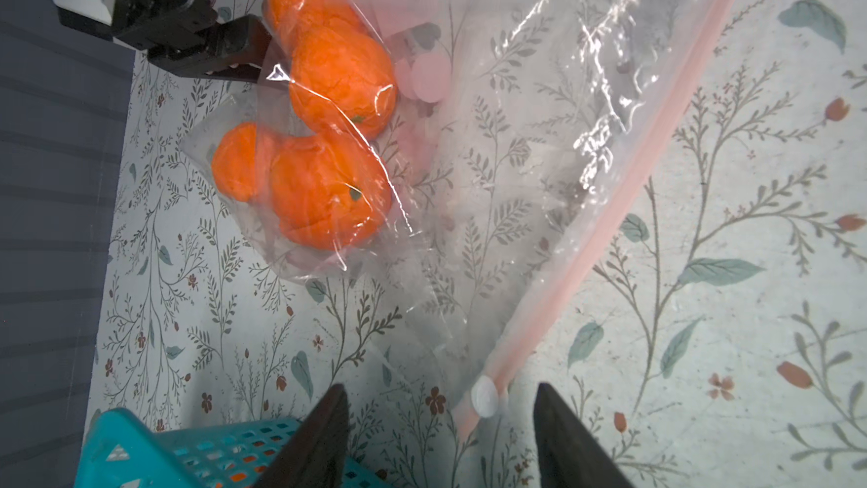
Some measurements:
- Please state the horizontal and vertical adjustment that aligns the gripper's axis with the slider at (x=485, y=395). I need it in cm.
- Right: 2.7 cm, then down: 8.5 cm.
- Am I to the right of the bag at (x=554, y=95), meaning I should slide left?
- Nope.
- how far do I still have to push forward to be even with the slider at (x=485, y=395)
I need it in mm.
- 63 mm.
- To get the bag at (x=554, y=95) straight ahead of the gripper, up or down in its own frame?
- Up.
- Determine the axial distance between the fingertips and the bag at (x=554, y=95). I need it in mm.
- 136 mm.
